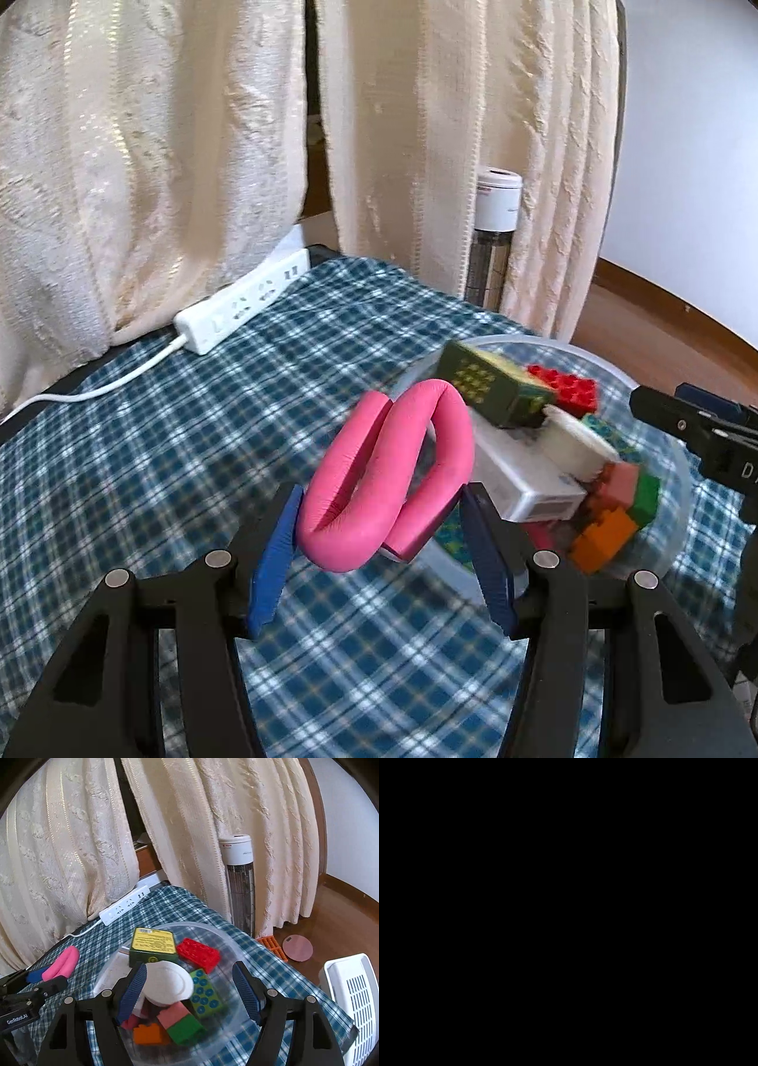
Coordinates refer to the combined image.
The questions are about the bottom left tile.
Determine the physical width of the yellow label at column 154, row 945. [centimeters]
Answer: About 6.0 cm.
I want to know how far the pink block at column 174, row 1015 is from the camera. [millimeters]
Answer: Estimated at 126 mm.
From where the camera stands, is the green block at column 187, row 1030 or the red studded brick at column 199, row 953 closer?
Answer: It's the green block.
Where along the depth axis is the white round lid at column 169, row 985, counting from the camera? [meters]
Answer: 0.154 m from the camera.
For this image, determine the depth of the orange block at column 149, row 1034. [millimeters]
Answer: Roughly 114 mm from the viewpoint.
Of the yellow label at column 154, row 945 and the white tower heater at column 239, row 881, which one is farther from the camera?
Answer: Probably the white tower heater.
